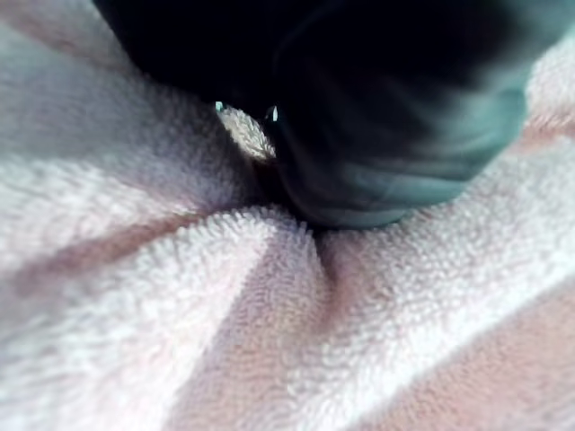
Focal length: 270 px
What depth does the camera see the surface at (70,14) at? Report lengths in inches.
2.9 in

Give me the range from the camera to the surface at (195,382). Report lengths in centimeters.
7.7 cm

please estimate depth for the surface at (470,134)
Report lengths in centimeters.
5.9 cm

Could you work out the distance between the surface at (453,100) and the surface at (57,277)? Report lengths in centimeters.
9.7 cm

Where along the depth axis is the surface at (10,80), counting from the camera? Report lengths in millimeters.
67 mm

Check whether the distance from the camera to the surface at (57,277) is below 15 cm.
Yep

